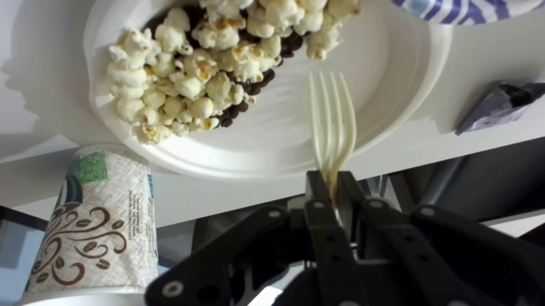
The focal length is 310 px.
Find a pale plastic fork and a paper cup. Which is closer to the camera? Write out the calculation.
Pale plastic fork: pixel (334, 127), depth ≈ 17.5 cm
Paper cup: pixel (97, 225), depth ≈ 20.7 cm
Compare the depths: 17.5 < 20.7
Answer: pale plastic fork
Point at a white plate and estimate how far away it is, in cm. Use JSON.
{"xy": [431, 80], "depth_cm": 20.7}
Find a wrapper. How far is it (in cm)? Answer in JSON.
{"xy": [496, 109], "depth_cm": 26.0}
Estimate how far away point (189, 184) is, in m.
0.329
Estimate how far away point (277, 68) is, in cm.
20.6
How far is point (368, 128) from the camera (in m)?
0.258
